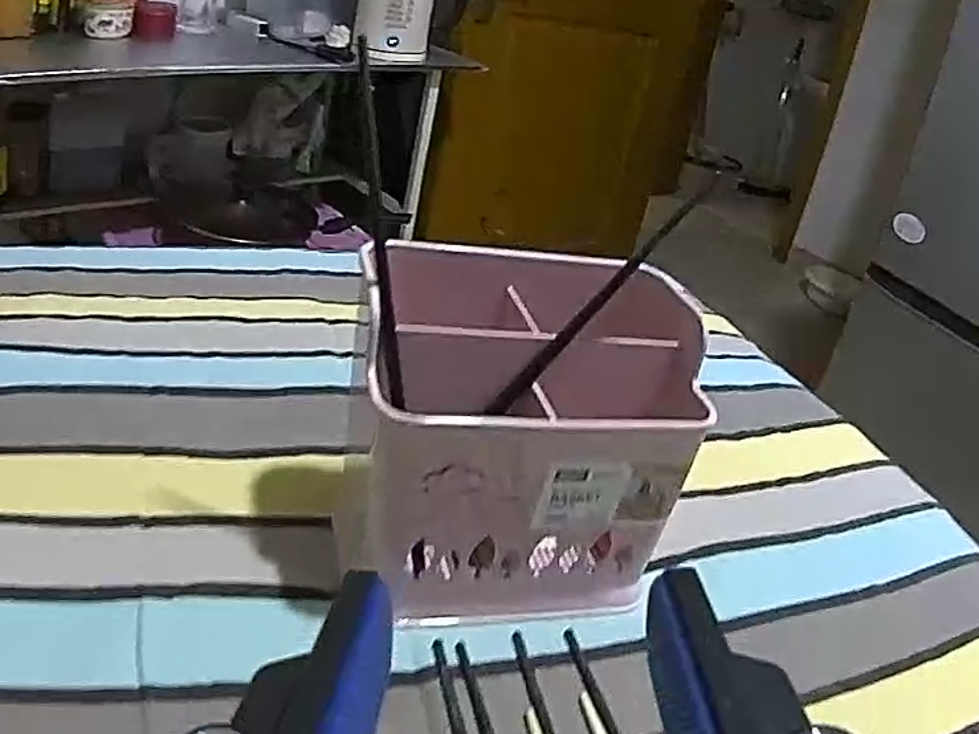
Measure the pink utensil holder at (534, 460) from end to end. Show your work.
True size: about 17.1 cm
Opposite edges: (510, 619), (551, 253)
Size in pixels = sqrt((551 - 510)^2 + (619 - 253)^2) = 368 px
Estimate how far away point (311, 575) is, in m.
0.357
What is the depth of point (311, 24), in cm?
148.1
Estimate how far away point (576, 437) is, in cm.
31.8
